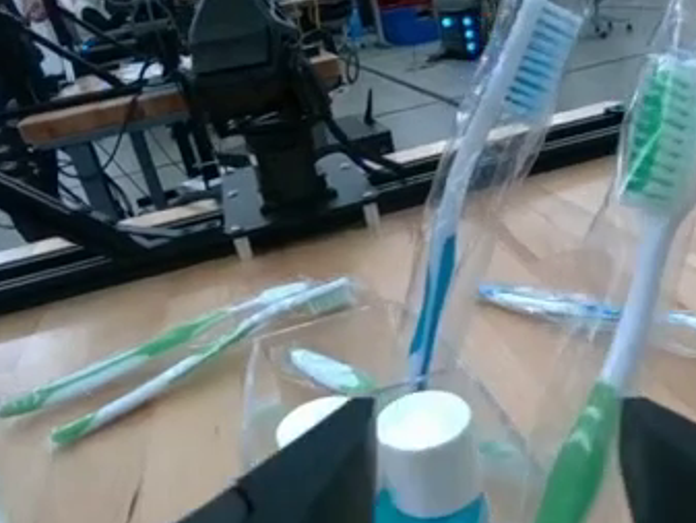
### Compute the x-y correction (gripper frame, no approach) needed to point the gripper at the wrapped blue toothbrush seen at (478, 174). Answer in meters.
You'd move 0.001 m left and 0.027 m up.

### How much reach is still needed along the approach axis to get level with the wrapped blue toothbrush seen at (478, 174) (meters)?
Around 0.086 m to go.

